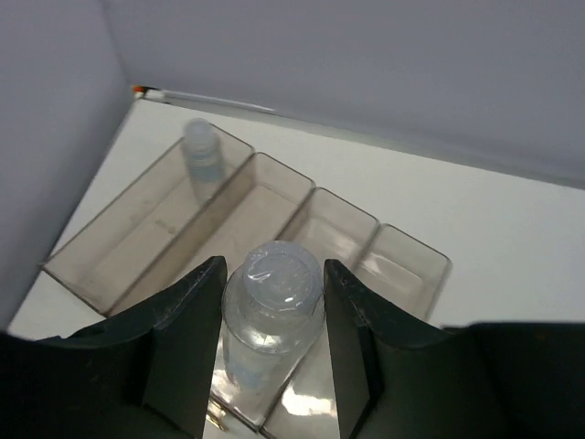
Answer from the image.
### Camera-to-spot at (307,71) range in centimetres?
around 46.3 cm

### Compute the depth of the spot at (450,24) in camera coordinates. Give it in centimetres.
around 37.1 cm

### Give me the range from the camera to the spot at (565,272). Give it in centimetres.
around 42.4 cm

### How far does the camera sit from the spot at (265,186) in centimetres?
around 44.5 cm

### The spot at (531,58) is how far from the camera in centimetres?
around 38.3 cm

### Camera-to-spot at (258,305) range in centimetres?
around 11.1 cm

